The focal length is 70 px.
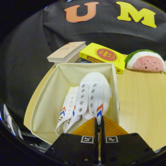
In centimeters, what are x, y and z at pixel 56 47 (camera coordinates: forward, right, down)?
(70.7, -31.9, -44.3)

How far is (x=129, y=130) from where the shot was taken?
171mm

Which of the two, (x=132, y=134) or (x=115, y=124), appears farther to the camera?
(x=115, y=124)

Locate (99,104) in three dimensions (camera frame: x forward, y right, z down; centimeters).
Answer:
(14.0, 3.2, 5.1)

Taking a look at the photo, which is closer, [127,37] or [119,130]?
[119,130]

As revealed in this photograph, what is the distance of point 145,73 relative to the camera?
0.337 meters

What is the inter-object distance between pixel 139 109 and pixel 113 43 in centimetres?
59.3

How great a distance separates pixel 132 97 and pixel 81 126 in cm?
26.4

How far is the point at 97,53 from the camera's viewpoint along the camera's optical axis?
0.389 meters

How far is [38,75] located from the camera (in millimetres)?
724

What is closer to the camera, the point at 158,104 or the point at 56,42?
the point at 158,104

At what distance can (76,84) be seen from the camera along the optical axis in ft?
1.051

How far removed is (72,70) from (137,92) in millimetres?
298

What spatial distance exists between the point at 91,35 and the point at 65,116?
0.671 meters

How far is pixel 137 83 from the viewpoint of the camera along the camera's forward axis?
0.304m

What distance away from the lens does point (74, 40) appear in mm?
593

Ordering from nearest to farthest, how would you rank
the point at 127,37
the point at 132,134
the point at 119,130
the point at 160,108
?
the point at 132,134, the point at 119,130, the point at 160,108, the point at 127,37

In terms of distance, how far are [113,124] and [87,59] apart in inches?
14.81

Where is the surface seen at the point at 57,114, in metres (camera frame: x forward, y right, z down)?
(0.243, -0.104, 0.131)

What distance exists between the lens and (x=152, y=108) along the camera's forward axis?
194mm

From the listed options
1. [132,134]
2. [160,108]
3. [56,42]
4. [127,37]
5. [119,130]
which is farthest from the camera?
[56,42]

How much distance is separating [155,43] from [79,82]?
0.708 meters

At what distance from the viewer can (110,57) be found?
378 mm
